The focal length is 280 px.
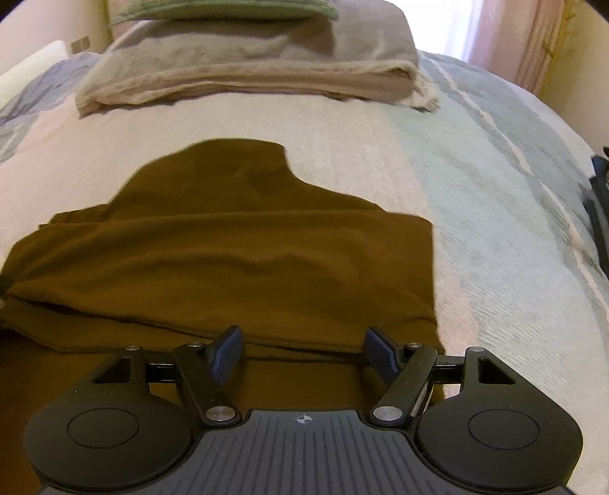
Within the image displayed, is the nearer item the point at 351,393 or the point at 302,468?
the point at 302,468

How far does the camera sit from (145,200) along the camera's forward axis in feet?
0.765

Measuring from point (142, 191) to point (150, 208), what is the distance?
24 millimetres

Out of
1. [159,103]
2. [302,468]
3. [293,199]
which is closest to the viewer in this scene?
[302,468]

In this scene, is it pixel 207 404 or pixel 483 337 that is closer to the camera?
pixel 207 404

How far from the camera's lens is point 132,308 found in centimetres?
14.8

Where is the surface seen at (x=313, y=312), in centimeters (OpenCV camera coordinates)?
(1.0, 2.9, 15.8)

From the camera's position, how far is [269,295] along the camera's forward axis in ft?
0.533

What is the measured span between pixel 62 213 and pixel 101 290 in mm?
162

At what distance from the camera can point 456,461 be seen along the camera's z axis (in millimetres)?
37

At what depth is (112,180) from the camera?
0.270m

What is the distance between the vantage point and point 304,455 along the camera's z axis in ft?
0.147

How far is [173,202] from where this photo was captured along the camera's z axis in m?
0.234

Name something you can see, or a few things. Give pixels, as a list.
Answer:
- folded beige blanket (247, 72)
- brown garment (236, 251)
- green cushion (228, 9)

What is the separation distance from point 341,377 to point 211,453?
0.356 feet

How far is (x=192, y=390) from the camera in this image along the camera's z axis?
0.213 feet

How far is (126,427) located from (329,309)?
0.126 m

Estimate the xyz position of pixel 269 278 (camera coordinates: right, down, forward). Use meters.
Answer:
(-0.016, 0.010, 0.167)
